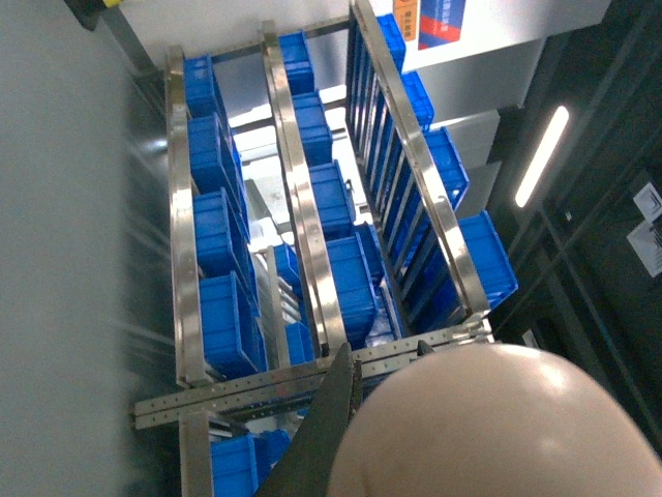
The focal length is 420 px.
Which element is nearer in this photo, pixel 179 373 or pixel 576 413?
pixel 576 413

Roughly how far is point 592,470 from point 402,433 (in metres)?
0.03

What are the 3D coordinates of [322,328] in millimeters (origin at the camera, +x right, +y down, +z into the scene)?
(-74, 279, 1592)

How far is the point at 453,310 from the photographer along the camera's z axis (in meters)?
1.73

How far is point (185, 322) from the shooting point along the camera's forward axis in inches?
66.33

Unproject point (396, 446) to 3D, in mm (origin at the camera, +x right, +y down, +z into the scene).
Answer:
(10, 34, 74)

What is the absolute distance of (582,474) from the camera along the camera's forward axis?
0.06 metres

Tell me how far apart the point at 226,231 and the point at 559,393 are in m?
1.91

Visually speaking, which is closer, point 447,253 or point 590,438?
point 590,438

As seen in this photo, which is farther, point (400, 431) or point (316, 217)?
point (316, 217)

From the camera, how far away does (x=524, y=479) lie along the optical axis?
63 millimetres

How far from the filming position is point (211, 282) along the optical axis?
5.887 feet

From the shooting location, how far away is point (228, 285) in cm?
178.5

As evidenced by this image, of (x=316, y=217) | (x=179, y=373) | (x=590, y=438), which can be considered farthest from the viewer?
(x=316, y=217)

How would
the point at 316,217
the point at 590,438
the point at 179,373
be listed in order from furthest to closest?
1. the point at 316,217
2. the point at 179,373
3. the point at 590,438

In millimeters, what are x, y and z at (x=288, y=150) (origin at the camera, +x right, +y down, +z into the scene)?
(-261, -515, 2022)

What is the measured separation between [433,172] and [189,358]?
51.07 inches

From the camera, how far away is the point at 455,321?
170.1 centimetres

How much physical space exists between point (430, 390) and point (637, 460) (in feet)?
0.11

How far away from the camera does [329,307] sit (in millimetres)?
1625

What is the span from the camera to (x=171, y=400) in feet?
5.46

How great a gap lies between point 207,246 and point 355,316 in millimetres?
737
